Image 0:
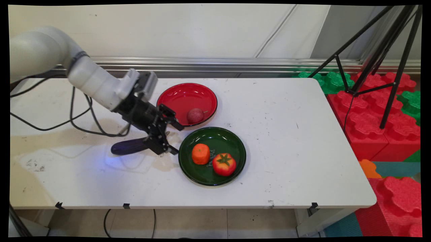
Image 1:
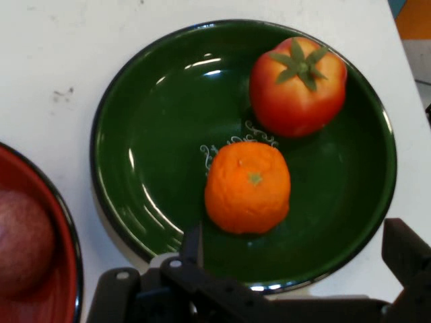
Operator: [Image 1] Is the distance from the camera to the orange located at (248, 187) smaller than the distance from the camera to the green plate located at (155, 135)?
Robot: yes
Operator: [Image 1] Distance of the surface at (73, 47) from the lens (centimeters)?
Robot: about 37.7 cm
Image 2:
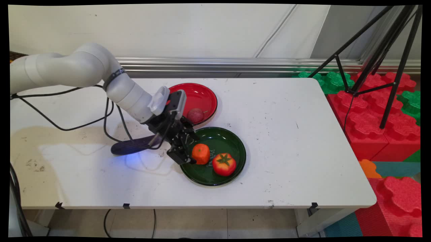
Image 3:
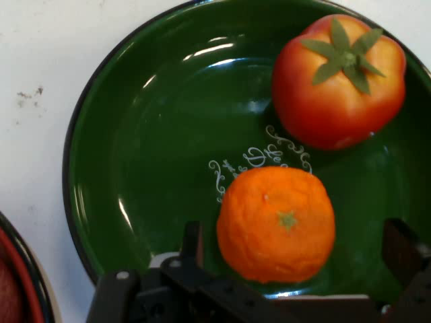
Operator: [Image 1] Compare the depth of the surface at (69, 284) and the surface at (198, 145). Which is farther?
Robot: the surface at (198, 145)
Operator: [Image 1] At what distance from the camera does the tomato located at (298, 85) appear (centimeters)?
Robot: about 28.7 cm
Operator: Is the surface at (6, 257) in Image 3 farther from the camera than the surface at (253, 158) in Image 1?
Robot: no
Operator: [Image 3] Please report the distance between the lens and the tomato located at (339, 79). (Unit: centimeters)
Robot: about 20.9 cm
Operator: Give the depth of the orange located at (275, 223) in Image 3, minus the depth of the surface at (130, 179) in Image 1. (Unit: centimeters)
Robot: -11.7 cm
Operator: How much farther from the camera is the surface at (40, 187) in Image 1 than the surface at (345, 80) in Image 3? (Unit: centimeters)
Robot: 7.1 cm
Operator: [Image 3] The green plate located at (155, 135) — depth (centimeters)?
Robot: about 26.3 cm
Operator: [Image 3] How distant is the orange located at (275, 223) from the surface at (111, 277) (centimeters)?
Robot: about 9.7 cm
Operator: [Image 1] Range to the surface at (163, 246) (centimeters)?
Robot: about 28.2 cm
